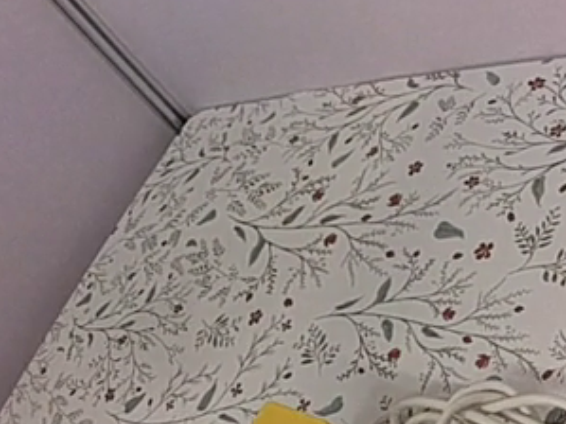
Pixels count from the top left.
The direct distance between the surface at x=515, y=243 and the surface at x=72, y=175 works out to 69.3 cm.
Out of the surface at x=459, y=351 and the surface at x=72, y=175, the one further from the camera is the surface at x=72, y=175.
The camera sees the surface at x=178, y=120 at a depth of 106.6 cm.
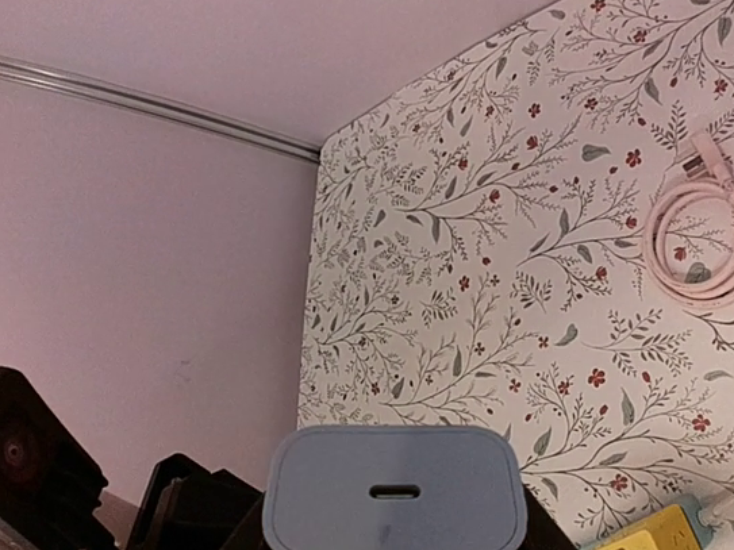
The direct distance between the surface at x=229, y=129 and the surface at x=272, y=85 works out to 15.9 cm.
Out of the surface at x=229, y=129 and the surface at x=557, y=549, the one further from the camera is the surface at x=229, y=129.
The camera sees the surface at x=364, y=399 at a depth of 64.8 cm.
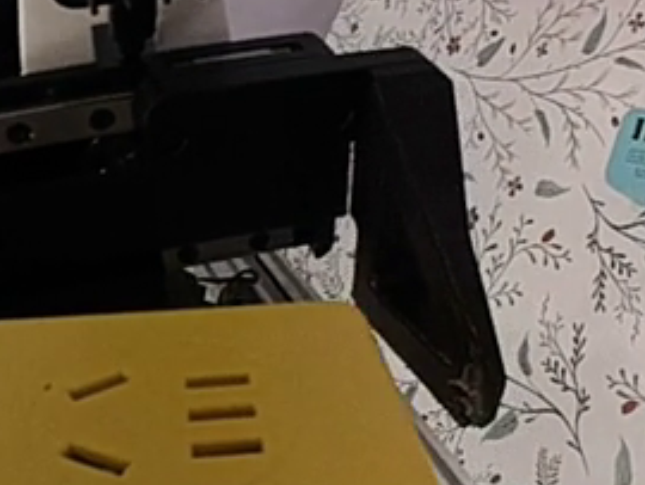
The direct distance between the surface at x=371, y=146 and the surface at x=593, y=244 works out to 33.6 cm.
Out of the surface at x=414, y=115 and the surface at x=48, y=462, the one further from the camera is the surface at x=414, y=115.
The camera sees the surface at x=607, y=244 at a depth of 47.5 cm.
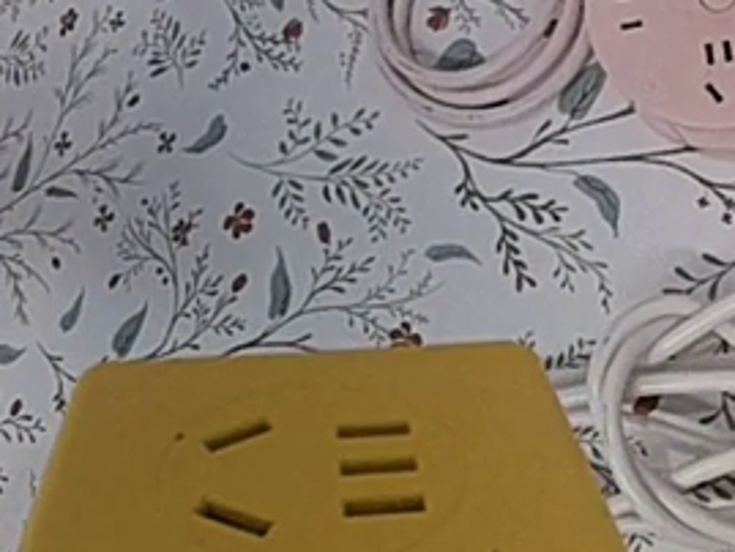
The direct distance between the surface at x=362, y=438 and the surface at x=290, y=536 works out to 1.7 cm.
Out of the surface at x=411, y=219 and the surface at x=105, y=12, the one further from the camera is the surface at x=105, y=12.
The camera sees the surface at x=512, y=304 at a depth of 35.4 cm.
